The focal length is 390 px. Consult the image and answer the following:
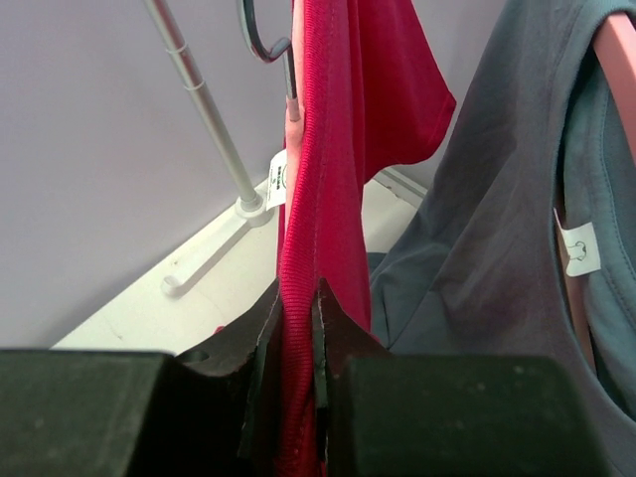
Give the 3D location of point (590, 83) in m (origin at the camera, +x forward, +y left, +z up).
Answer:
(0.184, -0.130, 0.077)

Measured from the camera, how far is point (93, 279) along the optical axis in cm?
57.8

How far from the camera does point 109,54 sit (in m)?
0.424

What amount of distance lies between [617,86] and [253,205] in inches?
20.04

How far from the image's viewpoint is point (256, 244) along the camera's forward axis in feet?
2.002

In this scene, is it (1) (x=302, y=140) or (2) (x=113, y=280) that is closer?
(1) (x=302, y=140)

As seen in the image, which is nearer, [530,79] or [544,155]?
[544,155]

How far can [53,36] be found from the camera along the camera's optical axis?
382 millimetres

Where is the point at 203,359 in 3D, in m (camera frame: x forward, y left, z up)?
(0.073, 0.022, -0.022)

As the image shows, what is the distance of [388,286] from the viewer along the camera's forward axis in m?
0.472

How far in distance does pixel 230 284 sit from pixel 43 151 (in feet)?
0.932

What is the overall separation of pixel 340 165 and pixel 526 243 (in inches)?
6.28

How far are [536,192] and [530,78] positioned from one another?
0.270 ft

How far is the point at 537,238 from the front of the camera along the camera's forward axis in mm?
231

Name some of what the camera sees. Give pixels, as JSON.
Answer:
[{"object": "thin pale-pink plastic hanger", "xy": [293, 107]}, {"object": "small white label", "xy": [279, 180]}, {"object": "crimson-red soft fabric t-shirt", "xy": [333, 139]}]

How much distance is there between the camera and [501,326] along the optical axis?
300 mm

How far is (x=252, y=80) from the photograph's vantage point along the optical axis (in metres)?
0.567

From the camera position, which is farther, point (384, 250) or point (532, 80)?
point (384, 250)
